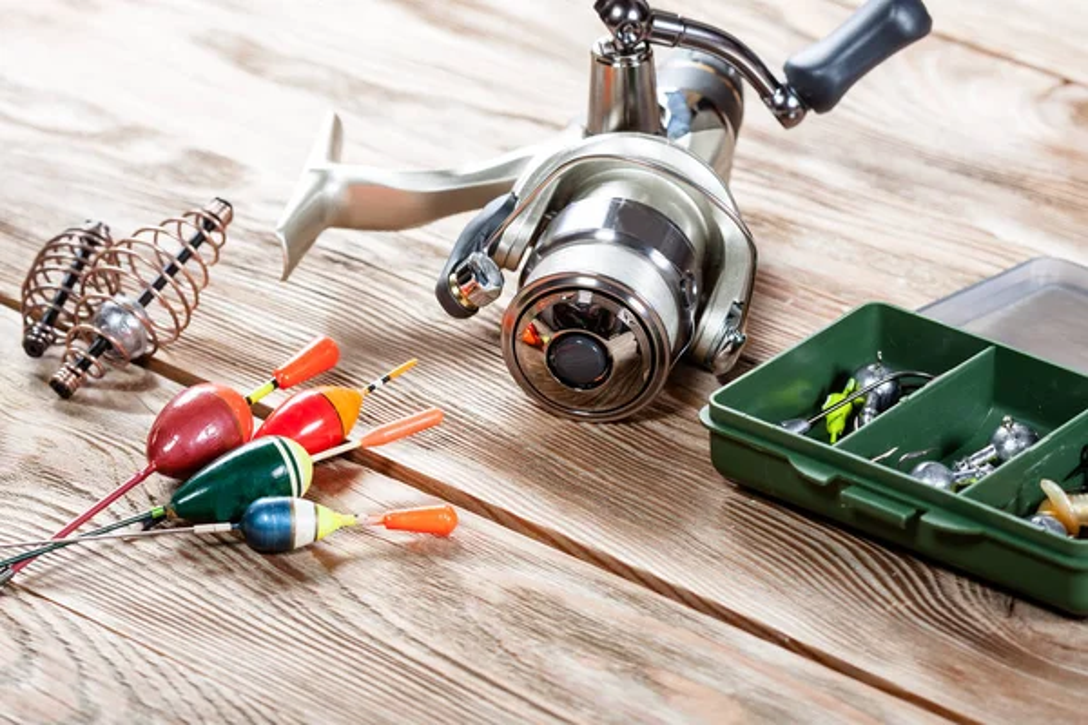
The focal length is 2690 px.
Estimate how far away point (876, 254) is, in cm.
81.5
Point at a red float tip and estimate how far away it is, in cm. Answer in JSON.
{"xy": [401, 428], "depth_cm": 72.5}
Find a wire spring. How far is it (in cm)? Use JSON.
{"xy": [142, 292], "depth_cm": 76.2}
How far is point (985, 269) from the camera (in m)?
0.805
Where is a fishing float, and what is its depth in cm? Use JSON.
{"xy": [323, 412], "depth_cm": 71.3}
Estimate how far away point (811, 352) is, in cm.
71.3
